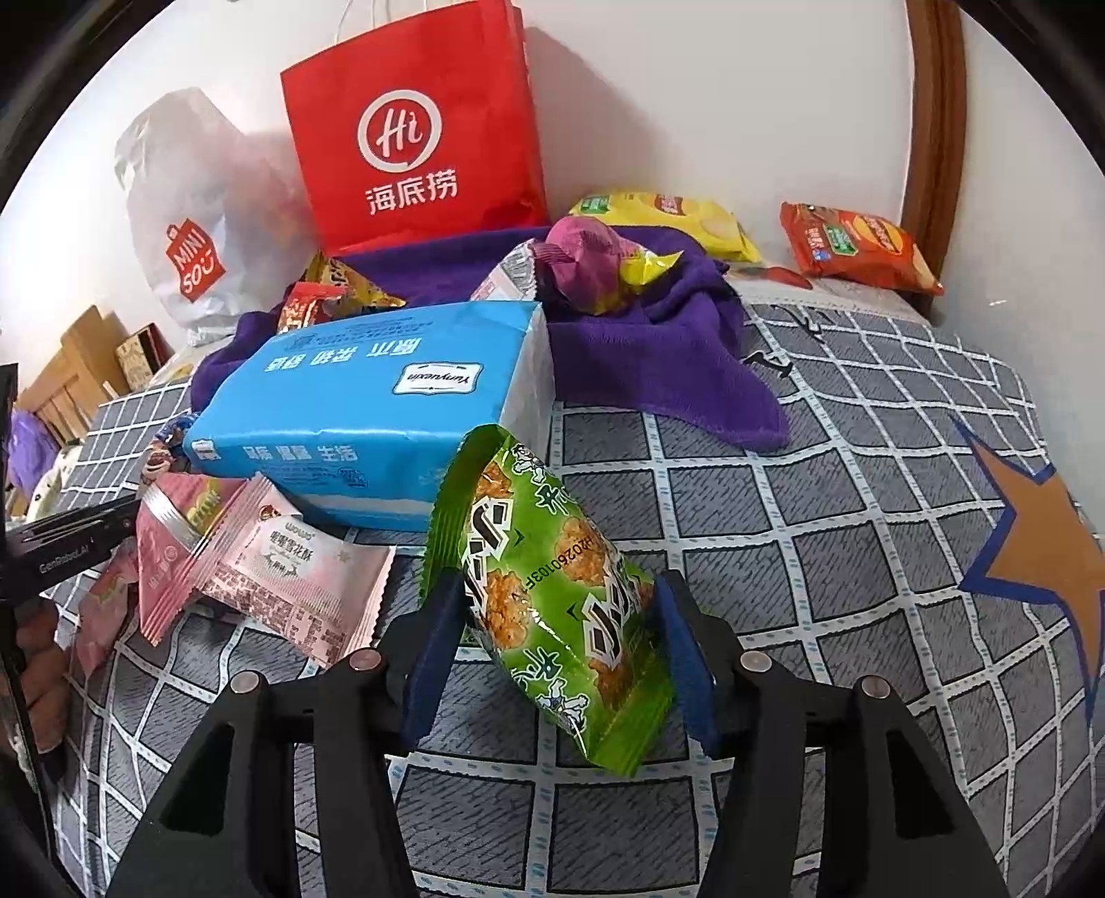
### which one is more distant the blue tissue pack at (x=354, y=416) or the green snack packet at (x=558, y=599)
When the blue tissue pack at (x=354, y=416) and the green snack packet at (x=558, y=599) are compared by camera distance, the farther is the blue tissue pack.

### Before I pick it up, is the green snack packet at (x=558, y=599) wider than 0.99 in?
Yes.

